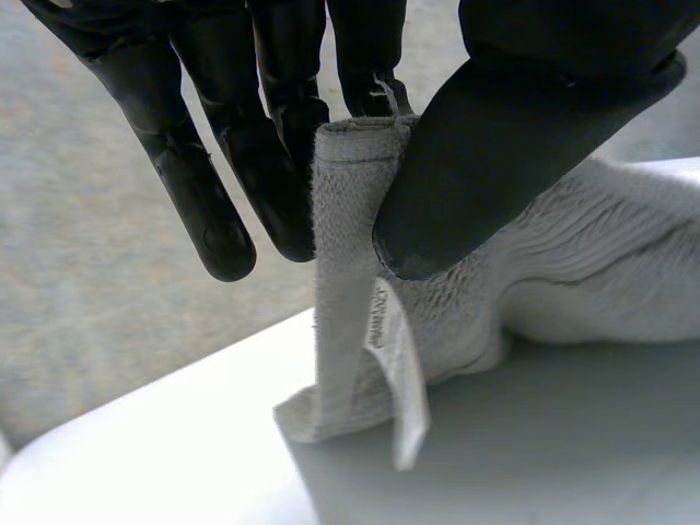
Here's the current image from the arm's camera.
Question: Please give distance of the surface at (x=527, y=412) from the surface at (x=23, y=184). (Unit: metres) Leave out the unit.
Answer: 0.640

Question: How far back from the lens is the surface at (x=586, y=440), in metres? Leave out the unit.
Answer: 0.271

Question: depth of the surface at (x=205, y=280) relative to the surface at (x=527, y=412), how much more
(Unit: metres) Leave out the unit.
Answer: 0.344

Question: In three-dimensional space, how far apart are the surface at (x=223, y=340) and the surface at (x=205, y=280), in metres? Leave out the unit.
Answer: 0.101

Question: Camera-to-surface at (x=223, y=340) range, in metres? Leave out the unit.
Answer: 0.677

Question: How far would I have to move to get from the surface at (x=572, y=415) to the surface at (x=505, y=435) in a straight line, in metres? Leave out the unit.
Answer: 0.048

Question: Tell me: the surface at (x=23, y=184) or the surface at (x=572, y=415), which is nearer the camera?
Answer: surface at (x=572, y=415)

